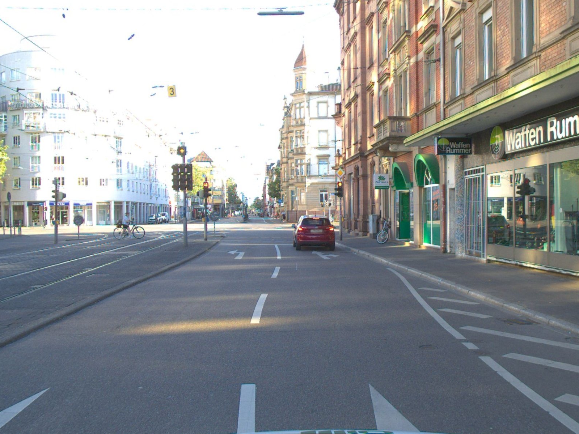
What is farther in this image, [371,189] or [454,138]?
[371,189]

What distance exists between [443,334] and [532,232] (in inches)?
397

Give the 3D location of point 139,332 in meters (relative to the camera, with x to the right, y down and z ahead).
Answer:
(-1.96, 1.45, 7.75)

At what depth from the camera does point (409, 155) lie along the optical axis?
25128 mm

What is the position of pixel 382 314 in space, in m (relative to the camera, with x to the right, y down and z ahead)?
(1.45, 1.44, 9.05)

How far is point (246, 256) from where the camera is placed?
21.4 meters

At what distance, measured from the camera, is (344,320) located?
851 cm

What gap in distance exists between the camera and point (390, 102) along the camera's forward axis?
29.1 meters

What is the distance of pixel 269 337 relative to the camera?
292 inches

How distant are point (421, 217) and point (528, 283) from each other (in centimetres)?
1183

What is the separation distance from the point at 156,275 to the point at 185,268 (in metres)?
2.43

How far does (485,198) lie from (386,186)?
11514 mm

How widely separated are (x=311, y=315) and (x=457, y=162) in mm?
11303

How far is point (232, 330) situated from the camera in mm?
7897

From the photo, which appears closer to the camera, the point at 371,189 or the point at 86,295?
the point at 86,295

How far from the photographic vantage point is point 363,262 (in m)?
19.2

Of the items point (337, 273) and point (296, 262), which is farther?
point (296, 262)

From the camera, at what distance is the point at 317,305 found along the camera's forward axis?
32.5 ft

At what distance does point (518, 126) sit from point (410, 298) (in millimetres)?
5962

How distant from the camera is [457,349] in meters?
6.63

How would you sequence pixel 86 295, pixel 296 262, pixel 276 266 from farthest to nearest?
pixel 296 262 → pixel 276 266 → pixel 86 295

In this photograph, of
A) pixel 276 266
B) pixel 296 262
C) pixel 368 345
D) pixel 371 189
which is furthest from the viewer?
pixel 371 189

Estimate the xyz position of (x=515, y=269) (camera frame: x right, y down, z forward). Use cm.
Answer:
(571, 128, 1455)
